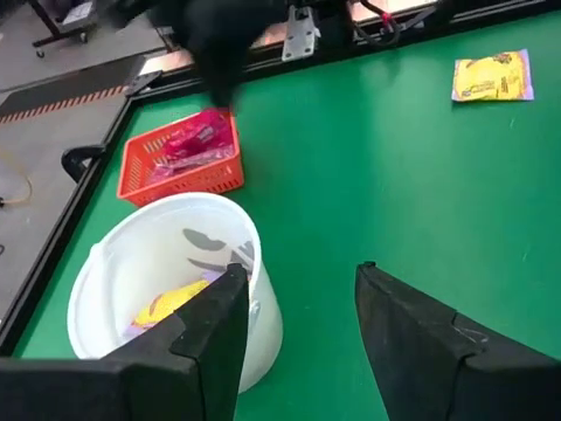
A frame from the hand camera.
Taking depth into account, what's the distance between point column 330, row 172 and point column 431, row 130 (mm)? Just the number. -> 123
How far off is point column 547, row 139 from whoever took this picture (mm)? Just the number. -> 378
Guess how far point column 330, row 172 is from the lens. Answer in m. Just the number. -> 0.435
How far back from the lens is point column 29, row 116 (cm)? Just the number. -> 298.7
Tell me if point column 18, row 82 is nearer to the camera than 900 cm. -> Yes
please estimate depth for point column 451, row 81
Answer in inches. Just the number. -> 18.6
